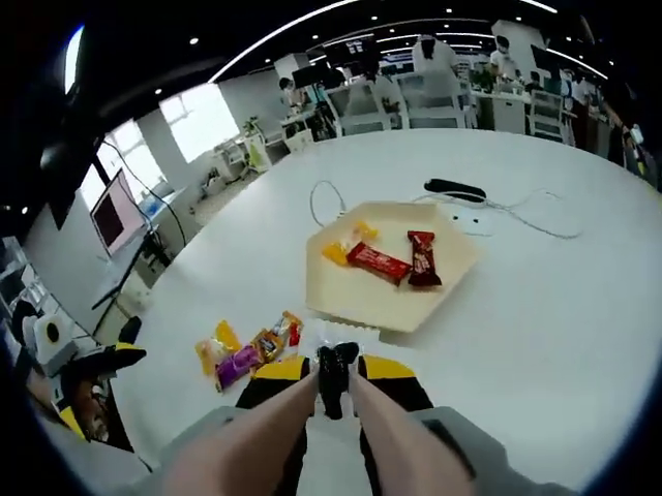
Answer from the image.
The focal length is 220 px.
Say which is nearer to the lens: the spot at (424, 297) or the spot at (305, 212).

The spot at (424, 297)

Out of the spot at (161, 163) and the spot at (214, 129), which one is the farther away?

The spot at (214, 129)

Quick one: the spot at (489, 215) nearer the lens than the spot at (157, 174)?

Yep

